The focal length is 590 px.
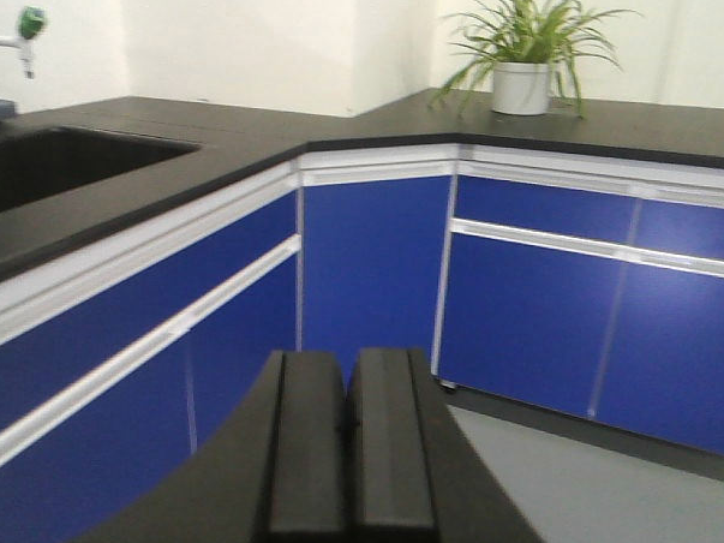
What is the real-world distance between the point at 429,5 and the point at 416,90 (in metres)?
0.260

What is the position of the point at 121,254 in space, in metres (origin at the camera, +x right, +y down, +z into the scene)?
(-0.299, -0.022, 0.734)

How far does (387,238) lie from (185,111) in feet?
1.887

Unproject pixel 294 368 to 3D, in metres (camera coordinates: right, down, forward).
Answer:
(-0.013, 0.018, 0.112)

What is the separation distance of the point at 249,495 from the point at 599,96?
1.959m

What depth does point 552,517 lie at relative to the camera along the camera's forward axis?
1298mm

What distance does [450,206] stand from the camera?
1.382 metres

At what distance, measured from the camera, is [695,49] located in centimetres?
168.1

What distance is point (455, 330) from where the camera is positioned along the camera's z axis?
4.992 feet

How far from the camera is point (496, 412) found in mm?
1605

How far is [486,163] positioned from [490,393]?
606 millimetres

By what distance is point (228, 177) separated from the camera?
0.926m

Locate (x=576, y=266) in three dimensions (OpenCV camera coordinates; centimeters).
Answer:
(48.3, -1.4, 135.7)

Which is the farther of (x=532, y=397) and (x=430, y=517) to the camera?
(x=532, y=397)

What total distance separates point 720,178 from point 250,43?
3.593ft

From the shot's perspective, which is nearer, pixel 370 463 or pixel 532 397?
pixel 370 463

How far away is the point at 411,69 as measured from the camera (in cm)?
177.6

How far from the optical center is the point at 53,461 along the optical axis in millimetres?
693

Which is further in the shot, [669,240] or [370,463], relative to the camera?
[669,240]

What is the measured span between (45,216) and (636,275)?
3.819 feet

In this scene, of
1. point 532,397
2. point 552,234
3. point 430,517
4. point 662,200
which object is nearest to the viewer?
point 430,517

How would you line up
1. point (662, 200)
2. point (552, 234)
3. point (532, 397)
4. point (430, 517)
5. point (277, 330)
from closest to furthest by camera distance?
point (430, 517)
point (277, 330)
point (662, 200)
point (552, 234)
point (532, 397)

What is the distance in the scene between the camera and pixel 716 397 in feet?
4.481
